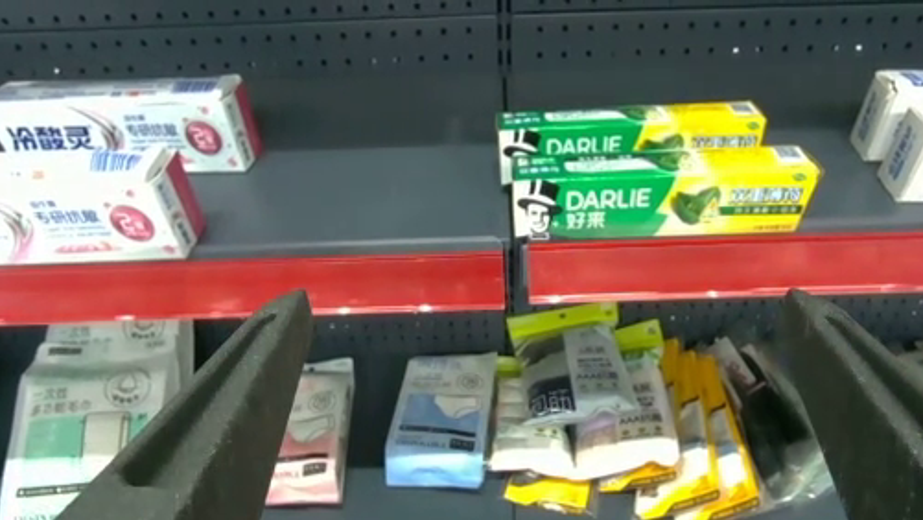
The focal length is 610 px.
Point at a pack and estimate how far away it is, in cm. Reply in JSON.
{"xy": [437, 439], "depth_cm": 74.9}
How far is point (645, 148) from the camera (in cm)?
43.2
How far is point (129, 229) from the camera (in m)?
0.396
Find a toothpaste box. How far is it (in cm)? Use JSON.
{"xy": [185, 113], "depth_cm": 46.2}
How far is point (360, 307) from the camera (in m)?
0.422
